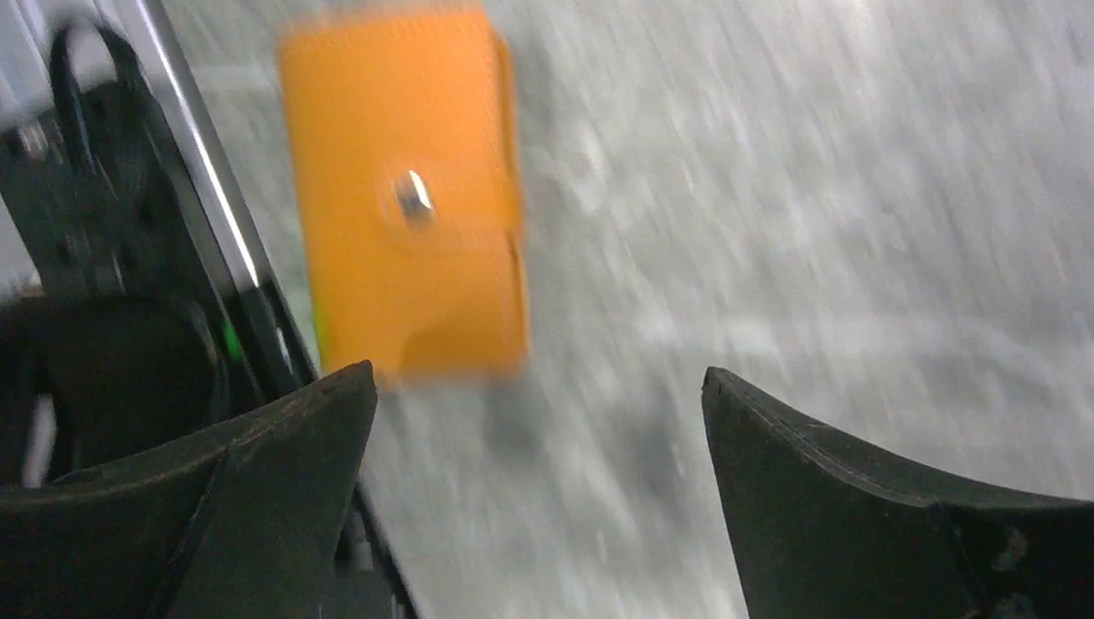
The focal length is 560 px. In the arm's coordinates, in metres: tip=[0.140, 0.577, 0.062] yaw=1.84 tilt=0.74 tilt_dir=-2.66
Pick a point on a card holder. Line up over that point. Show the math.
Card holder: at (396, 78)
Going straight down, the gripper lands at: (565, 343)
Error right in the picture ≈ -0.042 m
Error up in the picture ≈ 0.081 m
Picture right, in the arm's axes = (cos(yaw), sin(yaw)) = (cos(1.84), sin(1.84)) = (-0.266, 0.964)
Picture up, in the arm's axes = (-sin(yaw), cos(yaw)) = (-0.964, -0.266)
Move = error right · picture right + error up · picture up = -0.042 · (-0.266, 0.964) + 0.081 · (-0.964, -0.266) = (-0.067, -0.062) m
Goal = tip + move = (0.140, 0.577) + (-0.067, -0.062) = (0.073, 0.515) m
Length of the move = √((-0.067)² + (-0.062)²) = 0.091 m
Lined up already (within 0.02 m)? 0.091 ≥ 0.02, so no
